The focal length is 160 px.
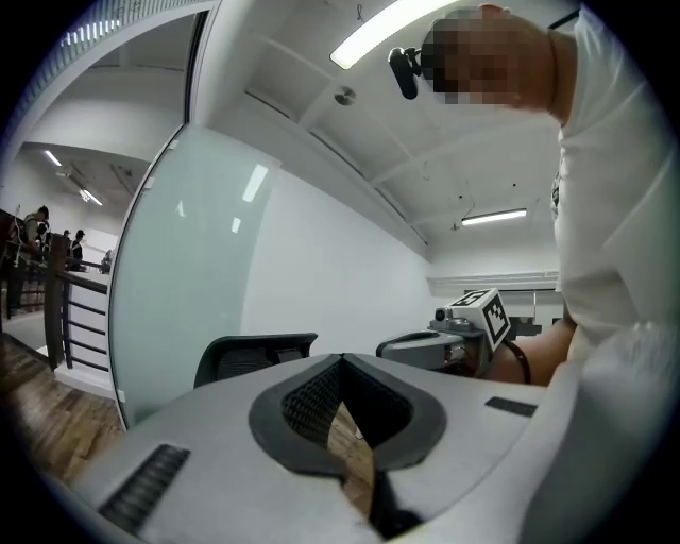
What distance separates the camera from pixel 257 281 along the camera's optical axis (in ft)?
4.90

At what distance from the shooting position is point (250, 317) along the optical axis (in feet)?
4.61

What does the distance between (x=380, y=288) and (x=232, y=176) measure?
8.714ft

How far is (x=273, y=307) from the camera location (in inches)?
62.05

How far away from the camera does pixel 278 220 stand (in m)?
1.71

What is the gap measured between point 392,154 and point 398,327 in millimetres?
3443

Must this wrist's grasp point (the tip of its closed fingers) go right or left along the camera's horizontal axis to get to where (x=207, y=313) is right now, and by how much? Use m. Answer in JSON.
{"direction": "left", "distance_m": 1.094}

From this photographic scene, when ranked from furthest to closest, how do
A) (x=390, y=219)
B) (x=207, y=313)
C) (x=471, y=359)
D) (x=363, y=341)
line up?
(x=390, y=219) > (x=363, y=341) > (x=207, y=313) > (x=471, y=359)

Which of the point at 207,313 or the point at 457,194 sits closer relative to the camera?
the point at 207,313

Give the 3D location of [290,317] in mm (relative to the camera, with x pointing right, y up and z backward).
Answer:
(-561, -498, -1694)

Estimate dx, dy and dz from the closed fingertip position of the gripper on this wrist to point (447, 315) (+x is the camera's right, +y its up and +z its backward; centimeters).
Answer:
(14.8, -0.9, -9.6)

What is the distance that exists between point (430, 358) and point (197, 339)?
61.58 inches

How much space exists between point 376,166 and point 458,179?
5.600 feet

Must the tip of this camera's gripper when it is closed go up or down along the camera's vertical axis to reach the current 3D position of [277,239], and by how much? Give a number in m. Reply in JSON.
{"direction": "up", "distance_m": 0.415}

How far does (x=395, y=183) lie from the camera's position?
3203mm

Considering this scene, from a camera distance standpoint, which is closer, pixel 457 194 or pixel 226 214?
pixel 226 214

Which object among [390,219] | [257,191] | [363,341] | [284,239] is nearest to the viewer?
[257,191]

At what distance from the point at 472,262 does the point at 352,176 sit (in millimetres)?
4033

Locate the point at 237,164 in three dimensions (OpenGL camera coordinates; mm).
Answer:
(-955, 996, -1157)

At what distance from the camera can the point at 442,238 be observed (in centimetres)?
468.1

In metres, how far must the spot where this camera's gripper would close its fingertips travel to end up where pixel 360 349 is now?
2.55

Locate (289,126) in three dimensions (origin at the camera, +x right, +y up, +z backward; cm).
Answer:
(-84.7, 238.0, -202.0)

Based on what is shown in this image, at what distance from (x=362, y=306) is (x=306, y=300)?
1004mm

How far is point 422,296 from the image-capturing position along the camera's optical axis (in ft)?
13.43

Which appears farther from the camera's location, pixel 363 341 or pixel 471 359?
pixel 363 341

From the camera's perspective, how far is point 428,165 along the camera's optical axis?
247.9cm

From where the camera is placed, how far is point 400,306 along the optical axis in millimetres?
3224
